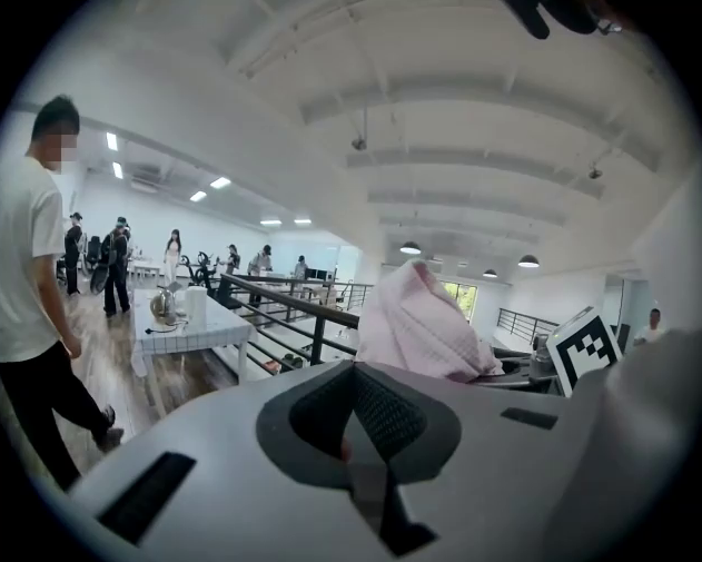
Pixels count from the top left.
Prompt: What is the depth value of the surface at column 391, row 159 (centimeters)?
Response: 289.9 cm

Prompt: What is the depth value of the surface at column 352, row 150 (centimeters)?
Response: 287.1 cm

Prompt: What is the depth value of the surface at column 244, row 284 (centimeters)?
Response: 151.3 cm

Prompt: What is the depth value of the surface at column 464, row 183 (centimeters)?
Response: 310.3 cm

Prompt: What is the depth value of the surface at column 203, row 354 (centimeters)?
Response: 155.8 cm

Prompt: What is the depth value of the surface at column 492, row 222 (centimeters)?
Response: 391.2 cm

